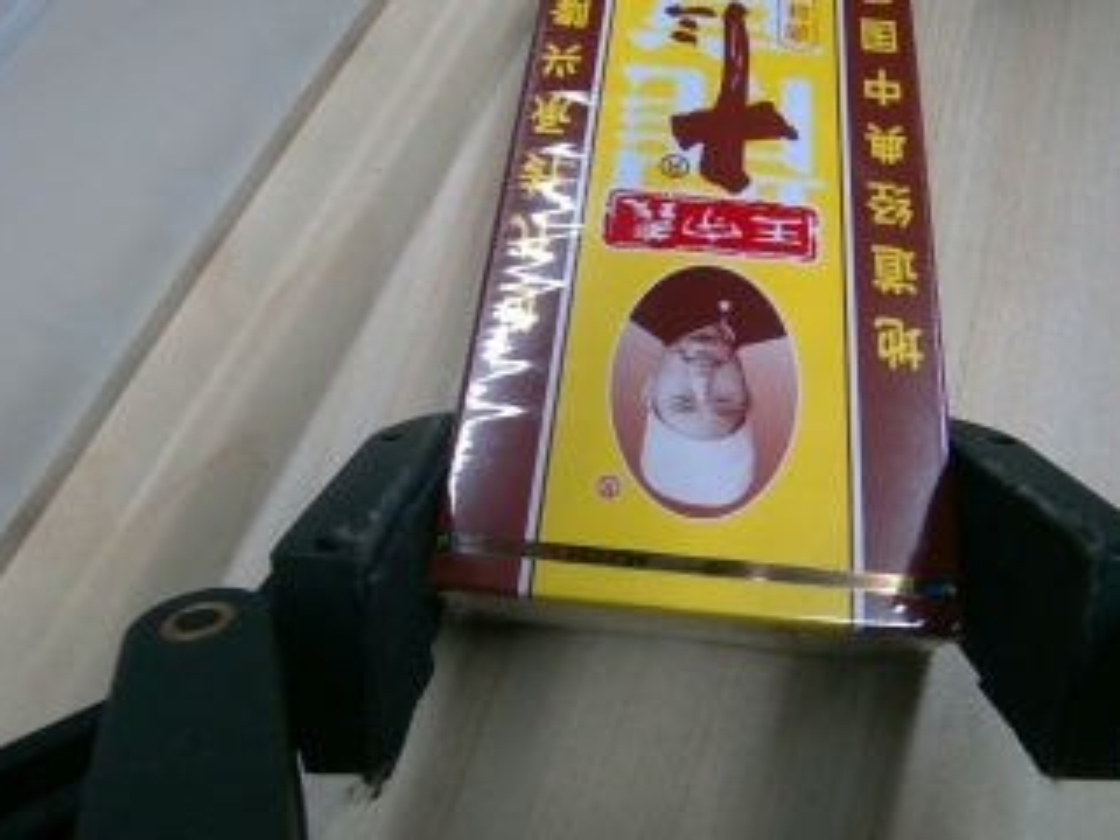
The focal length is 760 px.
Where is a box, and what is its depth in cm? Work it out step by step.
Pixel: (698, 463)
Opposite edges: (477, 323), (936, 323)
Size in pixels = 936 − 477 = 459 px
Actual size ≈ 5.1 cm
Distance from the camera = focal length × actual size / size in pixels = 760 × 5.1 / 459 = 8.4 cm
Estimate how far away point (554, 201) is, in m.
0.091
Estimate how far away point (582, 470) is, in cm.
7.9
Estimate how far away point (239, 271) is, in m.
0.127
